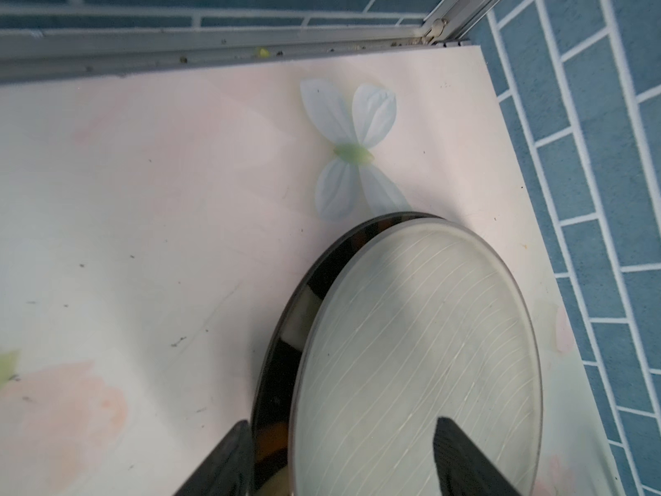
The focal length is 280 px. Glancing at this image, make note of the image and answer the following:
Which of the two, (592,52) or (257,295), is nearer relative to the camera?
(257,295)

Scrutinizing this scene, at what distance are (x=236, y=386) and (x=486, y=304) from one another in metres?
0.169

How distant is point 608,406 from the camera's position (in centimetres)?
33.9

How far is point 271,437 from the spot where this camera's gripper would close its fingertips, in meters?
0.038

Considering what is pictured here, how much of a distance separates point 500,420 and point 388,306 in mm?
127

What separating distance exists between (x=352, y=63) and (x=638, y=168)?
285mm

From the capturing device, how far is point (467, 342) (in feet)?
0.596

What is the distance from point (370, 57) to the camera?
0.218 m

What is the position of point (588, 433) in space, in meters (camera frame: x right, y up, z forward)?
(0.316, -0.210, 0.307)

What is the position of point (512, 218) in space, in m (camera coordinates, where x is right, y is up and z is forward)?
(0.192, 0.028, 0.287)

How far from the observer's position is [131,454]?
10.8 cm

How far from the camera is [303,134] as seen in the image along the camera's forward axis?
0.175 metres

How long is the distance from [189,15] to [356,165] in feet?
0.453

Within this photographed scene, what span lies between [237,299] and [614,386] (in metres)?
0.474

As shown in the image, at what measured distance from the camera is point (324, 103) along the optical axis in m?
0.187

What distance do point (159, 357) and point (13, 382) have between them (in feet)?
0.142

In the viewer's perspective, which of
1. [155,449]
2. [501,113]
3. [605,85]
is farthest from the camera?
[501,113]

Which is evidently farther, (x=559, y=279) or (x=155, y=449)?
(x=559, y=279)

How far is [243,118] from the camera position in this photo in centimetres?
15.8

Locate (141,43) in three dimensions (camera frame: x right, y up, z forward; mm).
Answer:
(-117, 118, 188)

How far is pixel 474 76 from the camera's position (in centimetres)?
29.0

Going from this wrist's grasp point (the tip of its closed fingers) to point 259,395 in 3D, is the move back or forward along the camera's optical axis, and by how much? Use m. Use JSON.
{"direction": "forward", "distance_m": 0.021}

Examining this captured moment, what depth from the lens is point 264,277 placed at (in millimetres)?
145

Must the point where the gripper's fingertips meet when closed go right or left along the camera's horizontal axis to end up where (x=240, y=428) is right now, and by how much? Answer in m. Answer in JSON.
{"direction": "left", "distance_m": 0.032}

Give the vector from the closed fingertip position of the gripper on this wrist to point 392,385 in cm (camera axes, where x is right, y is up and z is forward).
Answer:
(3.1, -1.2, 5.5)

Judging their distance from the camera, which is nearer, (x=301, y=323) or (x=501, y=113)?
(x=301, y=323)

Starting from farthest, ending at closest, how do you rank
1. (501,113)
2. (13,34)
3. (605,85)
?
(501,113), (605,85), (13,34)
